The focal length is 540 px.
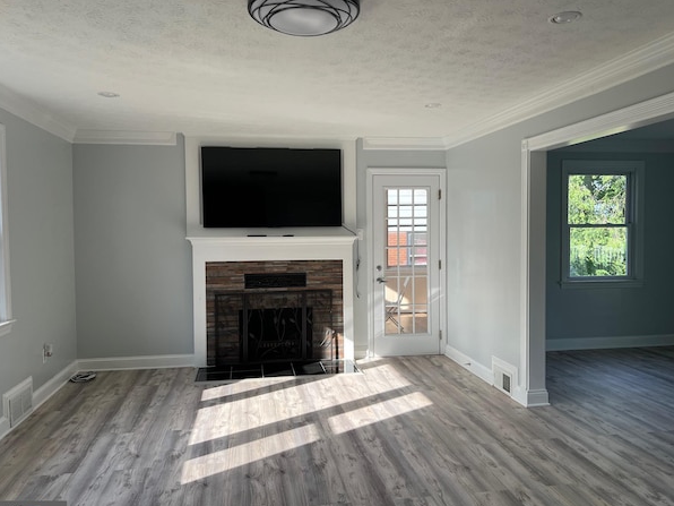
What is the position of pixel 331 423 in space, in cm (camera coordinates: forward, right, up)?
(404, -4, -128)

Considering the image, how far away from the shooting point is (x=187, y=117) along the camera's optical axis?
4.87 meters

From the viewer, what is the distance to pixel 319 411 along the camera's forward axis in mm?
4329

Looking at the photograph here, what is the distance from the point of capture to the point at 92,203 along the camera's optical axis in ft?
18.2

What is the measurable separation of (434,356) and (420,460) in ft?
9.26

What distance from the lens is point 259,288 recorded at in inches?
225

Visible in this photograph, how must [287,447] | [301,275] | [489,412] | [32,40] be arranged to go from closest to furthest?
[32,40] → [287,447] → [489,412] → [301,275]

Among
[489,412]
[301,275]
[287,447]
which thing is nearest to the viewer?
[287,447]

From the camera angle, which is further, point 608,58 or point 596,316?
point 596,316

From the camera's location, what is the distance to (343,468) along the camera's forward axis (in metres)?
3.29

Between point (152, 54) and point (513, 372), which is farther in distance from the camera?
point (513, 372)

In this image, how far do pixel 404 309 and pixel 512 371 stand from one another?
5.65 feet

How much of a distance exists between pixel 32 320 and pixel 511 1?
4137mm

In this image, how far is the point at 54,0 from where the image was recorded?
2388mm

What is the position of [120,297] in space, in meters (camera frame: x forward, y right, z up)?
(5.61, -2.25, -0.46)

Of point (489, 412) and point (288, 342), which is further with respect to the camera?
point (288, 342)

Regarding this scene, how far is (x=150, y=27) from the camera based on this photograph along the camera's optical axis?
271 centimetres

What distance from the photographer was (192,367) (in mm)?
5714

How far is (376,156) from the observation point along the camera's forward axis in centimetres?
604

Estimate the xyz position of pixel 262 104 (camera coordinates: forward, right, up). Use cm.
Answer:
(439, -60, 120)

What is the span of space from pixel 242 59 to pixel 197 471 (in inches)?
97.6

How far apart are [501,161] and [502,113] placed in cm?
42

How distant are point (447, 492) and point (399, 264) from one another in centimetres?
335
